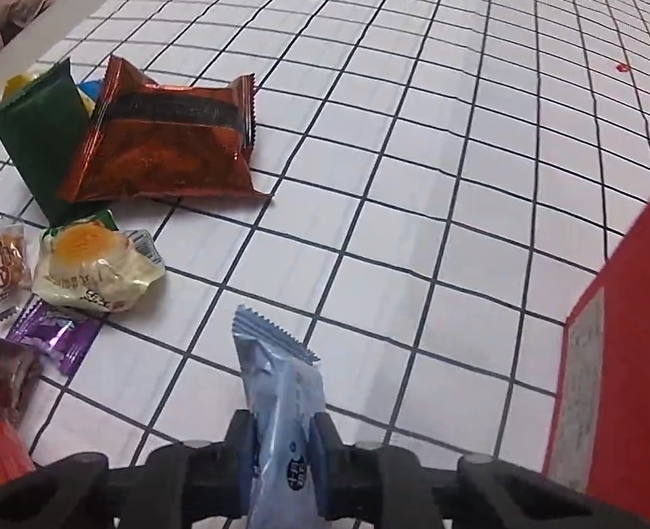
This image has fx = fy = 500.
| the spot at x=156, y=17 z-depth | 40.1 cm. |
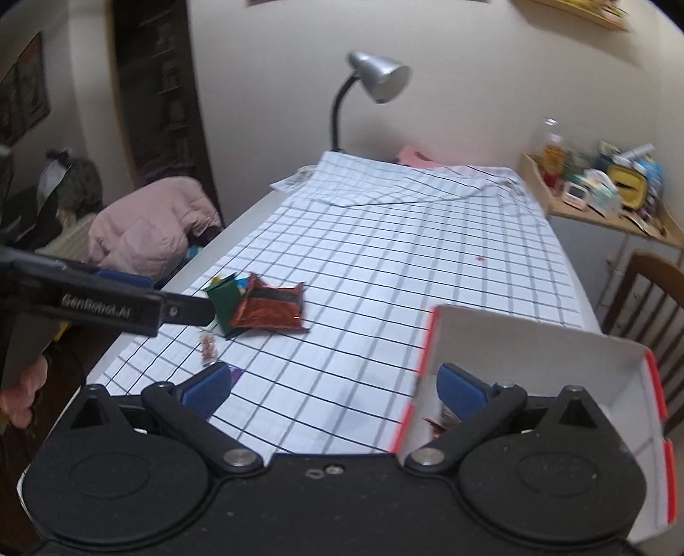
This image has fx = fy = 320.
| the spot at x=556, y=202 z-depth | 72.6 cm. |
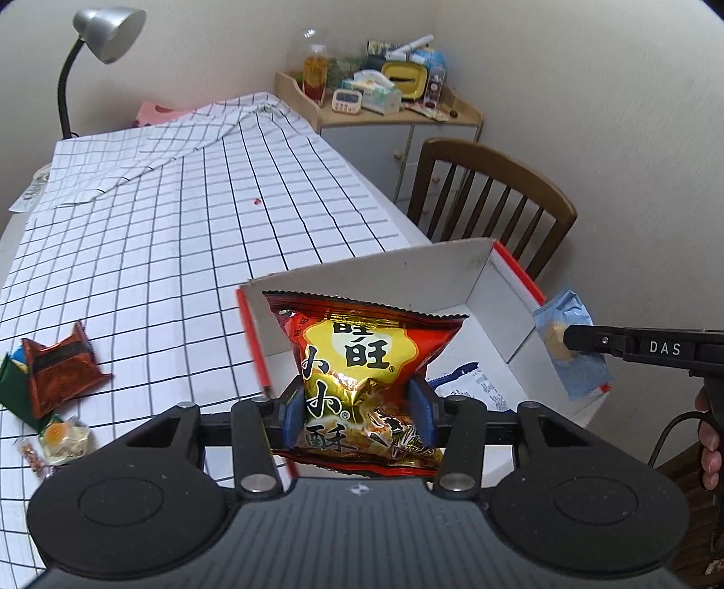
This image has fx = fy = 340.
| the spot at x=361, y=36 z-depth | 87.5 cm. |
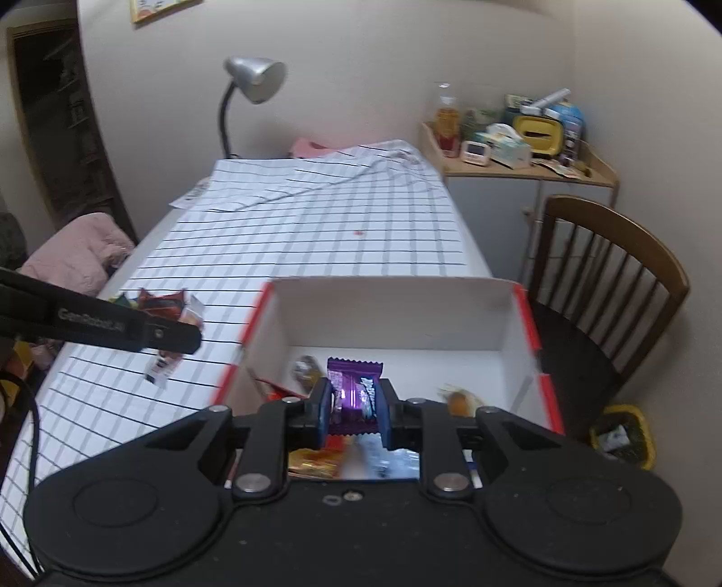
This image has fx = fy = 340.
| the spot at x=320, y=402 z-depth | 10.7 cm. |
